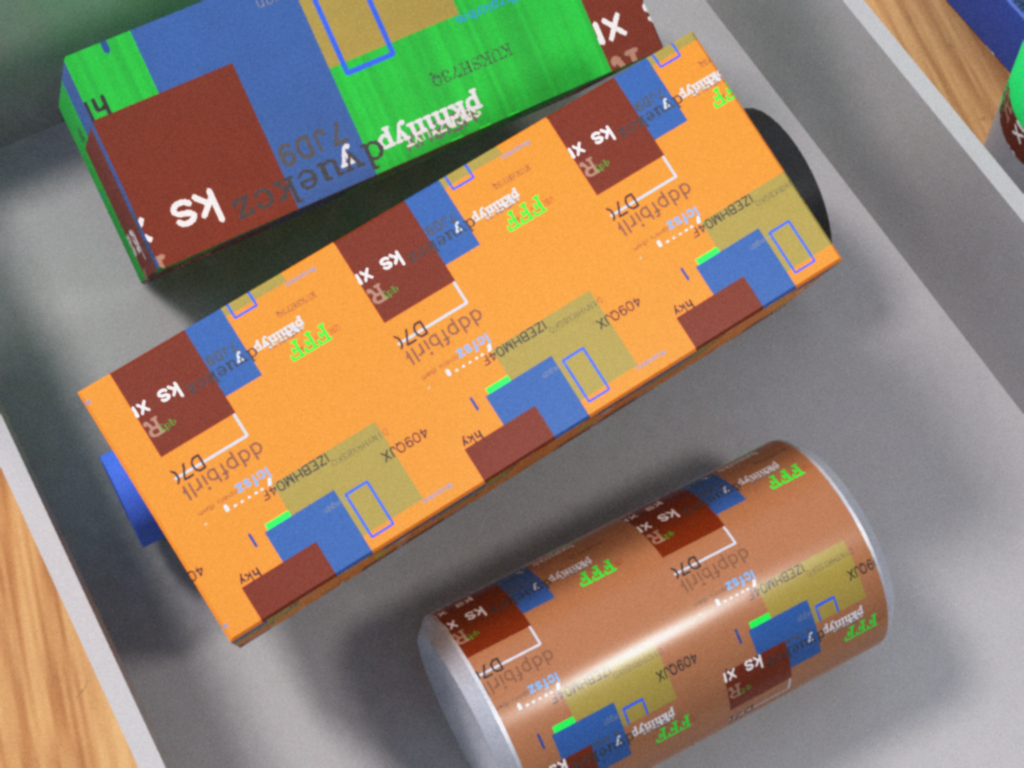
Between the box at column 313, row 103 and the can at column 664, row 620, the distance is eighteen centimetres.
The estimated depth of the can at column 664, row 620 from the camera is forty-nine centimetres.
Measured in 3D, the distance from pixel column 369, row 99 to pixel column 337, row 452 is thirteen centimetres.
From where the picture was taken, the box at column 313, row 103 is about fifty-four centimetres away.
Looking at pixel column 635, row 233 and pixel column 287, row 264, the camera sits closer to pixel column 635, row 233.
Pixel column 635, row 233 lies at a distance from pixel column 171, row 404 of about thirteen centimetres.
